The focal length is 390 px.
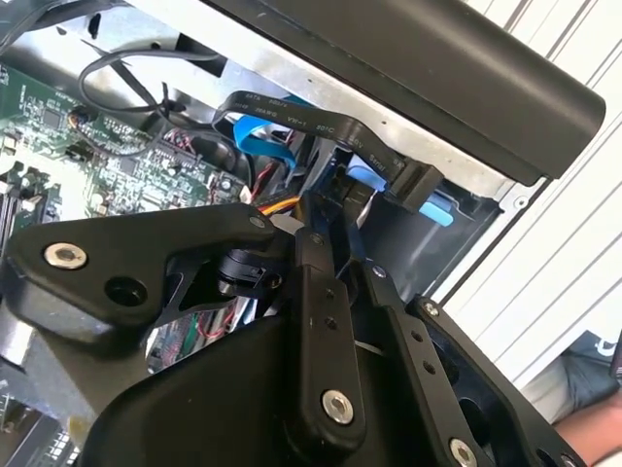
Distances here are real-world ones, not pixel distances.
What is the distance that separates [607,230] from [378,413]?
377 mm

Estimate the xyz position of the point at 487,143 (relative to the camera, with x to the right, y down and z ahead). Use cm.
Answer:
(6.1, -3.1, 13.2)

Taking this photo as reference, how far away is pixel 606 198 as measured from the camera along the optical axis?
0.332 m

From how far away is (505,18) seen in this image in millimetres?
266

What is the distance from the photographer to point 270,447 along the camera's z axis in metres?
0.061

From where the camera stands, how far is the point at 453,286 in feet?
0.533

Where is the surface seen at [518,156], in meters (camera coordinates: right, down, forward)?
(0.072, -0.027, 0.133)

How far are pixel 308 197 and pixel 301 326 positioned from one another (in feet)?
0.249

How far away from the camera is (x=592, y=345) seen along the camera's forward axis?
579 millimetres

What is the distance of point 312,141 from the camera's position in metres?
0.187

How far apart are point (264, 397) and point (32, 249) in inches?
1.88

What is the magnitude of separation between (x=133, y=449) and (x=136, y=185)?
0.276 metres

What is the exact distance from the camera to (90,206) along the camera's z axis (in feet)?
0.998

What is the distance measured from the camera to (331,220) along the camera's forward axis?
0.488ft

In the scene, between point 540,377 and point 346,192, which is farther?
point 540,377

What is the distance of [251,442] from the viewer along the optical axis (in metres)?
0.060

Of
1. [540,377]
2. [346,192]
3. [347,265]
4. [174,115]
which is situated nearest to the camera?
[347,265]

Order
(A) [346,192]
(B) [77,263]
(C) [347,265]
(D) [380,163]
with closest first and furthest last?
(B) [77,263] → (D) [380,163] → (C) [347,265] → (A) [346,192]

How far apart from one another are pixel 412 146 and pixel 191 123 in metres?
0.191

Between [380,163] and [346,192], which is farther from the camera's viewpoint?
[346,192]

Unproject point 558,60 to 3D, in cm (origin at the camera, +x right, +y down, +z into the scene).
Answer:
(18.2, -12.6, 27.9)

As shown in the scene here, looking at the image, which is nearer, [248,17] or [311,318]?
[311,318]

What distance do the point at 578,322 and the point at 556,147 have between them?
354mm
